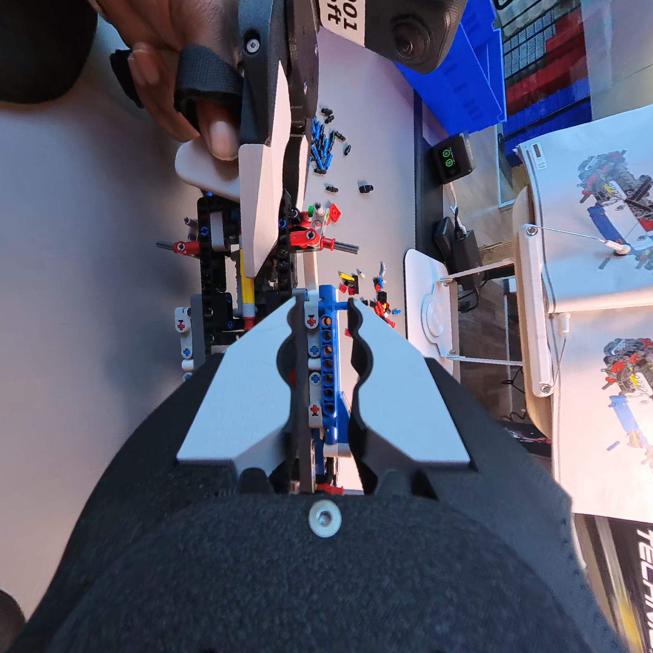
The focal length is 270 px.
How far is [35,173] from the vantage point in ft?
0.518

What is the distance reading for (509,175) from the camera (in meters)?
4.014

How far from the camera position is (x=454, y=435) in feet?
0.224

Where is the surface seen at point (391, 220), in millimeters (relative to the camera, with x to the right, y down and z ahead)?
(100, -163, 422)

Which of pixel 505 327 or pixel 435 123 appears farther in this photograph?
pixel 505 327

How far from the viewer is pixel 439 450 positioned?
6.5 centimetres

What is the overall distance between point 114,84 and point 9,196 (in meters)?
0.105

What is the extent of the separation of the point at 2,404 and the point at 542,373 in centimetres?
46.3

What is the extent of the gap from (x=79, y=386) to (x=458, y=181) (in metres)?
3.091

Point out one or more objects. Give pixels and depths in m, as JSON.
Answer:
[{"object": "instruction booklet", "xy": [607, 247], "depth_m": 0.311}, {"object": "blue bin", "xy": [459, 81], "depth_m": 0.485}]

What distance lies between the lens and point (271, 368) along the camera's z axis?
0.089m

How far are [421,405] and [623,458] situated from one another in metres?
0.413

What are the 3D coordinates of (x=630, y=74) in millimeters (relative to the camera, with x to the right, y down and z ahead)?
(3184, -2636, 2867)

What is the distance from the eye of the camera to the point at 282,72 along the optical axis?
0.134m

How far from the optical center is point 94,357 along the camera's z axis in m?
0.170

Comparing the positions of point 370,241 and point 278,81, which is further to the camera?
point 370,241

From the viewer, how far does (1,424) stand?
142 mm
